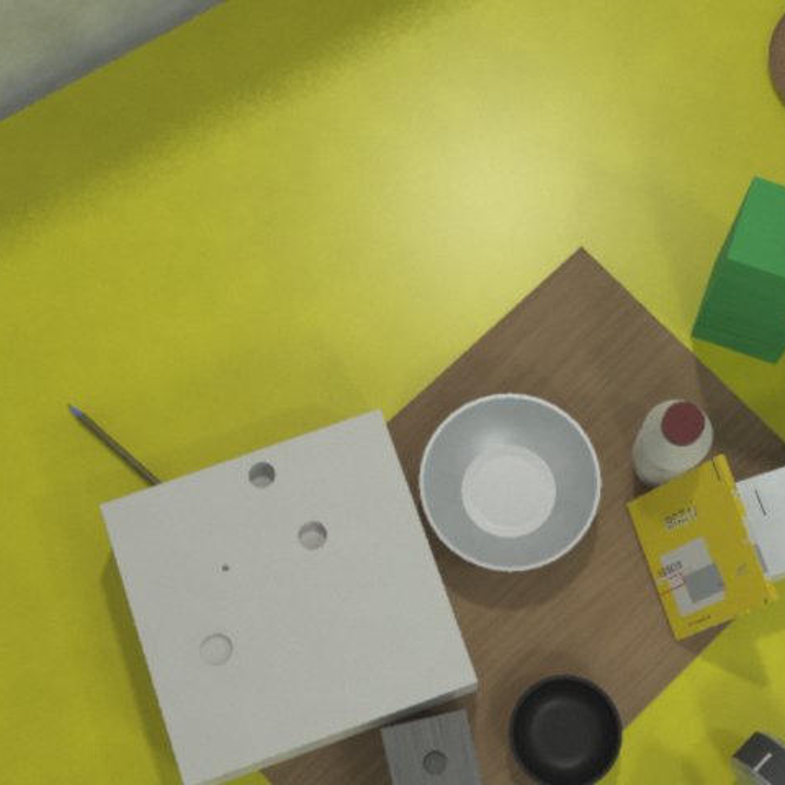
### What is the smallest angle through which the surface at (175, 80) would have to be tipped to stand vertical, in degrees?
90°

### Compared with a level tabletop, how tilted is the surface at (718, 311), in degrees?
90°

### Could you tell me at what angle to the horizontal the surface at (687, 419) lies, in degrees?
0°

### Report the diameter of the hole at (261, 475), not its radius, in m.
0.020 meters

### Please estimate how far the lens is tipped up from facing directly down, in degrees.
16°

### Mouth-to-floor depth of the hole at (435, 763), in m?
0.030 meters

